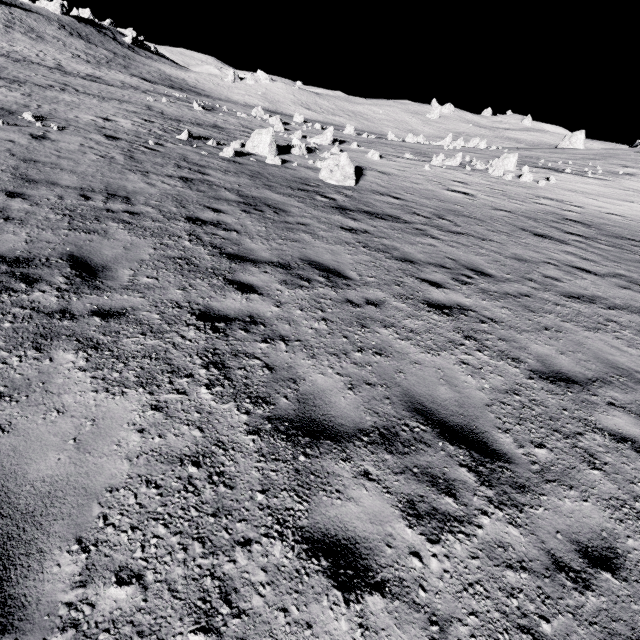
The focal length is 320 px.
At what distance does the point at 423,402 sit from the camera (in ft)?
12.9

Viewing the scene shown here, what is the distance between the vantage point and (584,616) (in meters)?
2.38

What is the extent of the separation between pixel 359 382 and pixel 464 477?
1481 mm

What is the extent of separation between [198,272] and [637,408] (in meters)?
7.08

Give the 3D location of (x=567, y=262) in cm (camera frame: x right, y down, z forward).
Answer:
(777, -181, 1005)

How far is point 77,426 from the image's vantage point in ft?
9.35

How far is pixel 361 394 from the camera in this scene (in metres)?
3.85

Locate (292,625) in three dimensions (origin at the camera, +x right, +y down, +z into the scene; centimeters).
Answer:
(-18, 194, 204)

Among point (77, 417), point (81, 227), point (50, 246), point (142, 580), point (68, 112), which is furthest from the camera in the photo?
point (68, 112)

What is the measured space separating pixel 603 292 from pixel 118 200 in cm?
1249

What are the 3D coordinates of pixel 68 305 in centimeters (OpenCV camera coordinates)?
(-329, -19, 419)

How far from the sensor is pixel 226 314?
4.68 metres

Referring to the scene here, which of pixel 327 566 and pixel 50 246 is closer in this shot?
pixel 327 566

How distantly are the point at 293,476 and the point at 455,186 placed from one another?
19.6 meters

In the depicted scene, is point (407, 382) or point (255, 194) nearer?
point (407, 382)

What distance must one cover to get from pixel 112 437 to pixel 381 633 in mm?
2561

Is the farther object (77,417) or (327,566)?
(77,417)

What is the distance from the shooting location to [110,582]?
2041 millimetres

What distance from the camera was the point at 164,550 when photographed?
7.32 ft

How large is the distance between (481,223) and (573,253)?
3.18m

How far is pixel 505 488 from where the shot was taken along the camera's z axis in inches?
124

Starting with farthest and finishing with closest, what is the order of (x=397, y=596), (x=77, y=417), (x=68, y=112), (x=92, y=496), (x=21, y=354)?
(x=68, y=112), (x=21, y=354), (x=77, y=417), (x=92, y=496), (x=397, y=596)

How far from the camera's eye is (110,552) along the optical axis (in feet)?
7.11
